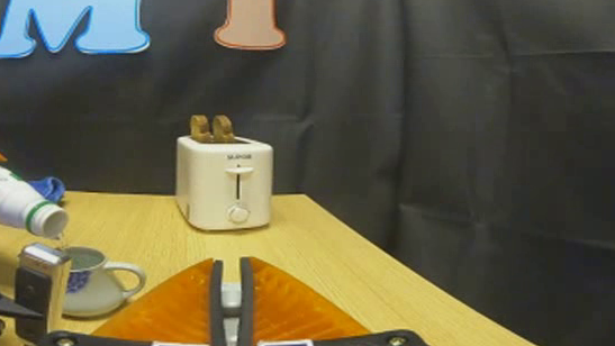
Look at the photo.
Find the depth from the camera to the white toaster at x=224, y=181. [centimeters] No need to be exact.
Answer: I'd estimate 48 cm.
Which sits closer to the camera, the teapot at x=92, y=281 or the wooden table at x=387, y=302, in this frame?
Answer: The teapot is closer to the camera.
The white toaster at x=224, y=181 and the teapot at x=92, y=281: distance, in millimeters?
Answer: Roughly 266 mm.
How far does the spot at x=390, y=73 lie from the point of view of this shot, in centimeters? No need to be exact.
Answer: Roughly 67 cm from the viewpoint.
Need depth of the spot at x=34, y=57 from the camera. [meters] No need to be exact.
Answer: 0.51 m.
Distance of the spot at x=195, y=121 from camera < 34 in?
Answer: yes
